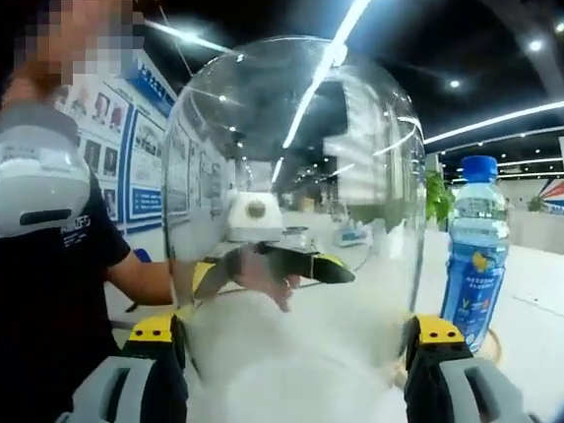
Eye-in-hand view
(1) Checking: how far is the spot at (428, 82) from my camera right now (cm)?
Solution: 203.3 centimeters
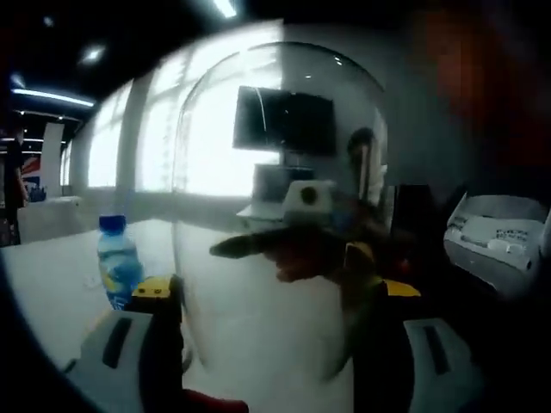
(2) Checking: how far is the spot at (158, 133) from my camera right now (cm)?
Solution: 160.0 centimeters
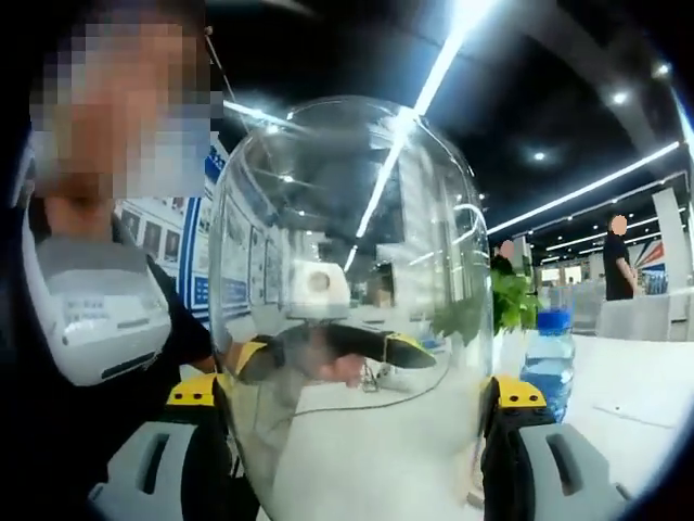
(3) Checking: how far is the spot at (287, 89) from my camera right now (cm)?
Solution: 172.1 centimeters
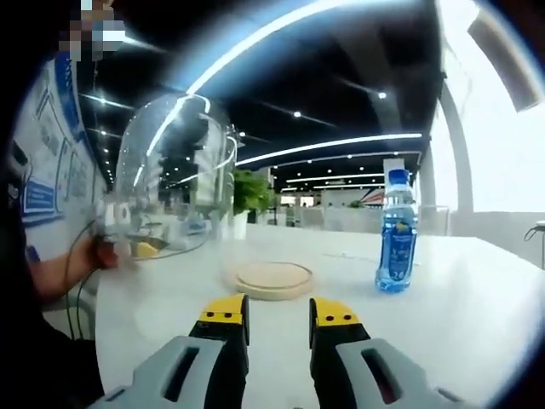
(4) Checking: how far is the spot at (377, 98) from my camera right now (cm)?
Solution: 235.9 centimeters
